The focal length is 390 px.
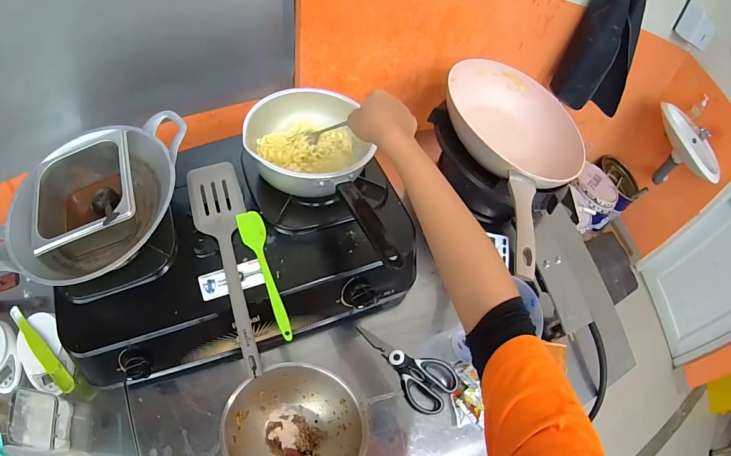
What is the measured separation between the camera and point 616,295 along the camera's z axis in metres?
1.801

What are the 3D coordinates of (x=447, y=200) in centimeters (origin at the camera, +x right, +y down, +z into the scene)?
(8.2, -2.8, 37.4)

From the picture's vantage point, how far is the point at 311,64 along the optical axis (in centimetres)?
69.3

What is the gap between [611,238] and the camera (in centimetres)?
201.3

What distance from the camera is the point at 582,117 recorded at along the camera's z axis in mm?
1483

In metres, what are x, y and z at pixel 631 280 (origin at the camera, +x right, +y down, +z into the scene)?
(1.623, 0.245, 1.878)

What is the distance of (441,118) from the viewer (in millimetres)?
683

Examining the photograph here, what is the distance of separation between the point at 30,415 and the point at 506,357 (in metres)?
0.647

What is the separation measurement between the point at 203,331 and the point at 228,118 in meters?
0.513

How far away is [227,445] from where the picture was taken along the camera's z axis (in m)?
0.424

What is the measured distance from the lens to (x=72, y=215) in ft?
1.508

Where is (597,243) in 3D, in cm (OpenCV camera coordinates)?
(141.0, 4.8, 200.1)

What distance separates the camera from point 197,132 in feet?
2.624

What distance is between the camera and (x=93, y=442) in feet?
1.423

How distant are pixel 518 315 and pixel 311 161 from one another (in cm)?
38.3
